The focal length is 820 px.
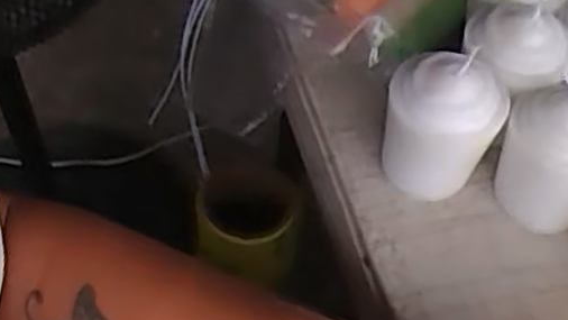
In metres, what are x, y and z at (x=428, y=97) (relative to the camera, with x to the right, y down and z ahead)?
(0.070, -0.030, 0.398)

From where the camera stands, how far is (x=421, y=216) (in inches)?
17.37

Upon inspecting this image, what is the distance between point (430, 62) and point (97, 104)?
1102 mm

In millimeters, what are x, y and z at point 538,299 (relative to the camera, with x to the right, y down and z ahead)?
(127, 69, 414)

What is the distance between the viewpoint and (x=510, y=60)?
42.5cm

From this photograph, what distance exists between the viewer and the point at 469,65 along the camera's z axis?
39.8 centimetres

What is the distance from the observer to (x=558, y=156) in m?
0.390

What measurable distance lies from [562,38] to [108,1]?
1.342m

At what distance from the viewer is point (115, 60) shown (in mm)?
1444

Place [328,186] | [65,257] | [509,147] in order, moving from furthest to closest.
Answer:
[328,186], [509,147], [65,257]

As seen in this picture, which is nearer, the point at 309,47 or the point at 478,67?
the point at 478,67

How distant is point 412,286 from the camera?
16.45 inches

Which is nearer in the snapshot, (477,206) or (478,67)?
(478,67)

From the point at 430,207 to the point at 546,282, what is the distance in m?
0.069

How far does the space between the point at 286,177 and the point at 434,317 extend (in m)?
0.379

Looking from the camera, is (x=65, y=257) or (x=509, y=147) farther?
(x=509, y=147)

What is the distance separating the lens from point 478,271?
423 mm

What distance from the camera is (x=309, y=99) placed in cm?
48.1

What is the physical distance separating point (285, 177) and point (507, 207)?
1.140 feet

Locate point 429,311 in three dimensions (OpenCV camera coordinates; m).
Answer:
(0.071, 0.074, 0.402)

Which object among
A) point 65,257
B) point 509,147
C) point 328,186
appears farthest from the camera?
point 328,186

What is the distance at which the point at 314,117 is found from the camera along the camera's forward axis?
478 millimetres

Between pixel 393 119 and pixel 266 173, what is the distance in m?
0.365
